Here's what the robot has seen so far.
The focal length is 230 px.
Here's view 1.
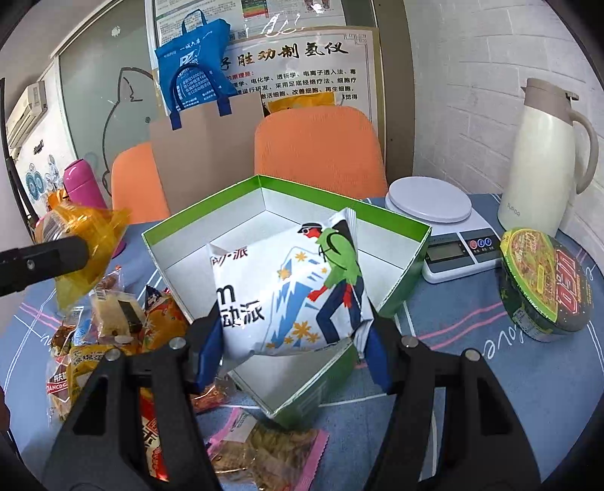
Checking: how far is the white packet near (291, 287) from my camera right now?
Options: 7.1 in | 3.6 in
3.6 in

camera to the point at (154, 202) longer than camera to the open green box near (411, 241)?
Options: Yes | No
Yes

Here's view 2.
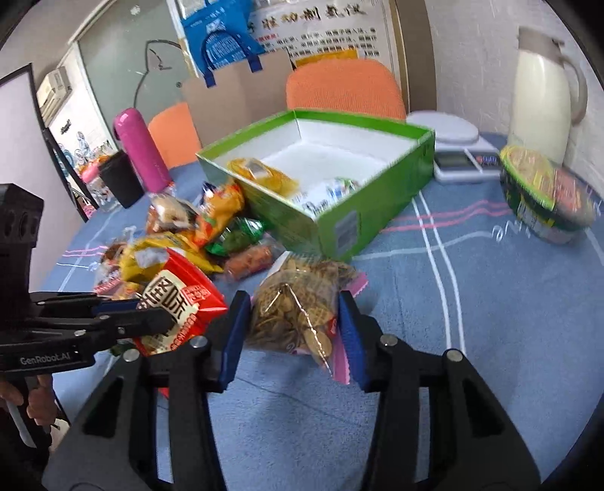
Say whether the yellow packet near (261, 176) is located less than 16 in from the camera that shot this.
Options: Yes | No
Yes

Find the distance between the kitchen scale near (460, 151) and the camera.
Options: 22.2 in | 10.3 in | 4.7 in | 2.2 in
10.3 in

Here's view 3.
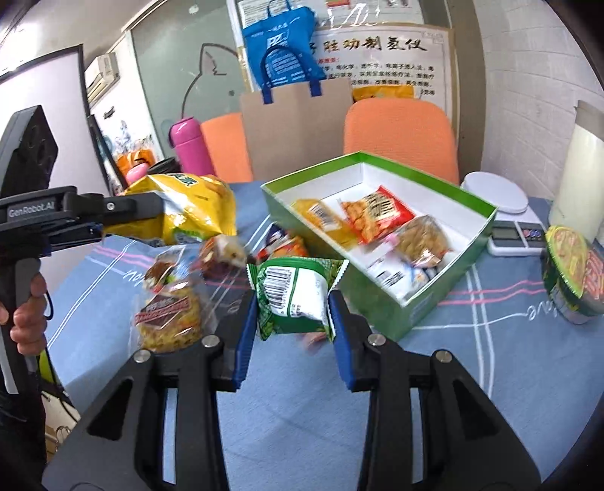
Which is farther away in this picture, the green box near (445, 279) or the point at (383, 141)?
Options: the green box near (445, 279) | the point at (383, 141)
the point at (383, 141)

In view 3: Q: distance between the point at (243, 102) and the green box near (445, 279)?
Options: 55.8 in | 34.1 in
34.1 in

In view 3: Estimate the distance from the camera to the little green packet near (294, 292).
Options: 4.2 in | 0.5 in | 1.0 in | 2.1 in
4.2 in

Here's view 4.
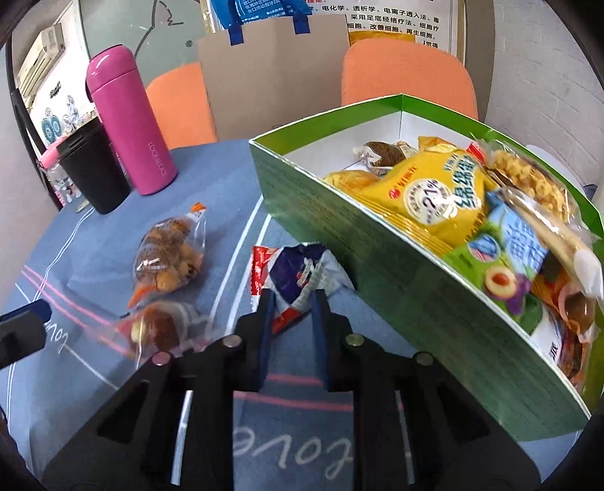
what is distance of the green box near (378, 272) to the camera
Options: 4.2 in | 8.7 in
4.2 in

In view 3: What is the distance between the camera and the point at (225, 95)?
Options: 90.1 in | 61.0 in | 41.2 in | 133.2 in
41.2 in

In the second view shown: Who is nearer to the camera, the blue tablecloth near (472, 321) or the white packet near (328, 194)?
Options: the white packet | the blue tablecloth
the blue tablecloth

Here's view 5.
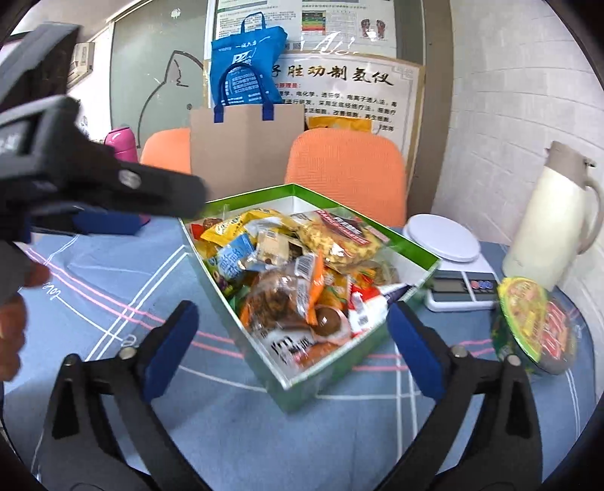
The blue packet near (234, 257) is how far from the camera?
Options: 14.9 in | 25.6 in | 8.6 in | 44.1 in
8.6 in

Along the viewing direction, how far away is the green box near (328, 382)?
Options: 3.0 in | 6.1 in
6.1 in

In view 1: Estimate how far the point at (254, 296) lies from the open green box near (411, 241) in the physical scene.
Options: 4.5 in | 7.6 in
7.6 in

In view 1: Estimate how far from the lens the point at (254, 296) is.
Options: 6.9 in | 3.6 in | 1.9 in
3.6 in

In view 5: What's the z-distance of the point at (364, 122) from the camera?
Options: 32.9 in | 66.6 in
32.9 in

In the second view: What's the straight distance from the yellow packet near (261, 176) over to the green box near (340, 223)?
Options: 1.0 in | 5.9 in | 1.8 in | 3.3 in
5.9 in

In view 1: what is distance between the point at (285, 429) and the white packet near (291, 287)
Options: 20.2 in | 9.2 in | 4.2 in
4.2 in

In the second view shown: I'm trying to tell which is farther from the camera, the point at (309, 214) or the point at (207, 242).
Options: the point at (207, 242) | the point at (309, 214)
the point at (207, 242)

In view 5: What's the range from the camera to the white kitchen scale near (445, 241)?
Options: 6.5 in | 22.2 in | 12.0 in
12.0 in

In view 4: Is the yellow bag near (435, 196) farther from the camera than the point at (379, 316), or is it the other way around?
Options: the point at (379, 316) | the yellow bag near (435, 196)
the point at (379, 316)

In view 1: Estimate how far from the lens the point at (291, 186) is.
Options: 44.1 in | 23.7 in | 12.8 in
12.8 in

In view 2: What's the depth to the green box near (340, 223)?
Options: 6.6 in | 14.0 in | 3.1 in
6.6 in

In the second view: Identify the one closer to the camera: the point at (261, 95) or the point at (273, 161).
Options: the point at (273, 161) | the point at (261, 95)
the point at (273, 161)

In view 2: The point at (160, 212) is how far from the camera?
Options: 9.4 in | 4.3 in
9.4 in

